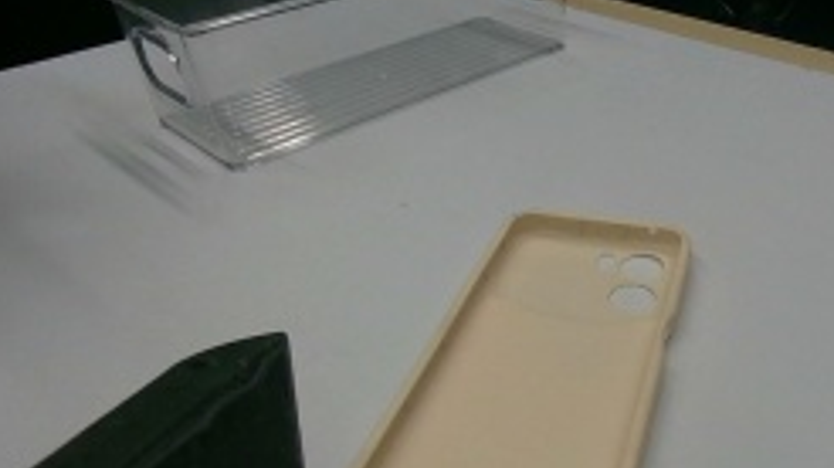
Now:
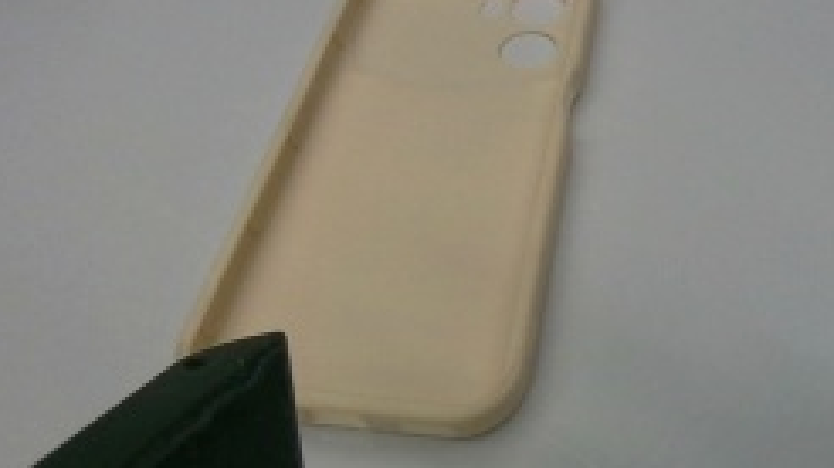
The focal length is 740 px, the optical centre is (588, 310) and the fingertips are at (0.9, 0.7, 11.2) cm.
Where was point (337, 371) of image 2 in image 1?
out of view
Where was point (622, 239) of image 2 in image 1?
[703, 448]
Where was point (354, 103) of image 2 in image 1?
[493, 320]
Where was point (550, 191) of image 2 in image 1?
[648, 404]
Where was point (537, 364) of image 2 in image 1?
out of view
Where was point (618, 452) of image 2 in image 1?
out of view
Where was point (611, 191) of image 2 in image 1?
[696, 410]
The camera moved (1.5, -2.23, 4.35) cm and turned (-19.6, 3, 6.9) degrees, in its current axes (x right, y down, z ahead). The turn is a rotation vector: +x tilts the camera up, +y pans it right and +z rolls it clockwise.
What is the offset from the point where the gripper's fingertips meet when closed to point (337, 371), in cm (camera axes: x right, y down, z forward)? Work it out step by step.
In image 1: out of view, so can't triangulate
Estimated depth ≈ 17.2 cm
Right of the camera = (x - centre x) × depth / focal length = (337 - 588) × 17.2 / 740 = -5.8 cm
Down from the camera = (y - centre y) × depth / focal length = (371 - 310) × 17.2 / 740 = 1.4 cm
Offset = (right, down, depth) - fingertips = (-5.8, 1.4, 17.2) - (0.9, 0.7, 11.2) = (-6.7, 0.7, 6.0) cm
Between the fingers? no
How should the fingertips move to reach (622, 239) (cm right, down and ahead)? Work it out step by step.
In image 1: (703, 448)
Lens distortion: small
Corrected for the turn = (703, 448) rotated by (19.6, -3, -6.9) degrees = (663, 180)
Parallax in y = 180 - 239 = -59 px
Pixels from centre = 180 - 310 = -130 px
Depth = (focal length × move down - pixels from centre × move ahead) / parallax = (740 × (-2.23) - (-130) × 4.35) / (-59) = (-1650.2 - (-565.5)) / (-59) = -1084.7 / (-59) = 18.4 cm
Right of the camera = (x - centre x) × depth / focal length = (622 - 588) × 18.4 / 740 = 0.8 cm
Down from the camera = (y - centre y) × depth / focal length = (239 - 310) × 18.4 / 740 = -1.8 cm
Offset = (right, down, depth) - fingertips = (0.8, -1.8, 18.4) - (0.9, 0.7, 11.2) = (-0.1, -2.5, 7.2) cm
Between the fingers? no
